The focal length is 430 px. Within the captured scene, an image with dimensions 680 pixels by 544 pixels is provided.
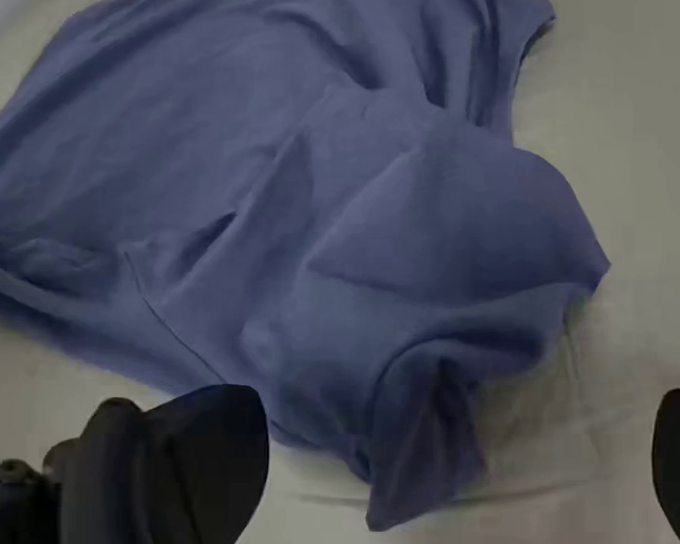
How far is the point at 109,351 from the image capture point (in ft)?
0.842

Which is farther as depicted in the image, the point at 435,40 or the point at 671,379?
the point at 435,40

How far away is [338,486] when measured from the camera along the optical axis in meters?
0.165

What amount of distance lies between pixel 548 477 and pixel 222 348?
0.162 m

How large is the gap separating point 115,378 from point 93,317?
40 mm

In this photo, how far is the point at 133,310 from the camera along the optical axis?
254 millimetres

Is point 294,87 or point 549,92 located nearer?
point 549,92

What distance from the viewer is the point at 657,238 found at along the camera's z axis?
0.518 ft

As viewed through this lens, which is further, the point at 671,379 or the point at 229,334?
the point at 229,334

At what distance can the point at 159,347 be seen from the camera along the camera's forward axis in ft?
0.798

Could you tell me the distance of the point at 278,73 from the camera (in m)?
0.276

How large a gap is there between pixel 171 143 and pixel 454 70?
0.192 metres

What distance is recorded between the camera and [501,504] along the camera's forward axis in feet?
0.464

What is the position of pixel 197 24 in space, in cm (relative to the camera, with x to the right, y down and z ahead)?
(-14.8, -21.9, 35.6)

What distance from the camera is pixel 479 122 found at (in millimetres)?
218

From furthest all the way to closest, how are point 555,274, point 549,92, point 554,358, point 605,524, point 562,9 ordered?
point 562,9, point 549,92, point 555,274, point 554,358, point 605,524

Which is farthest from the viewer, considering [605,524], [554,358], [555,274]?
[555,274]

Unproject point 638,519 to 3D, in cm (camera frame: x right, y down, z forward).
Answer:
(9.9, 9.9, 12.0)

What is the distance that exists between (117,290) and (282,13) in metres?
0.239

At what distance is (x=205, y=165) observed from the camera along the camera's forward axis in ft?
0.936

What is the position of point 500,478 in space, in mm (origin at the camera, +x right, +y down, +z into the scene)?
(54, 80, 146)

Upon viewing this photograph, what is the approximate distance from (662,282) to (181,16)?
1.507 feet

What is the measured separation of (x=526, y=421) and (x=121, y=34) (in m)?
0.481
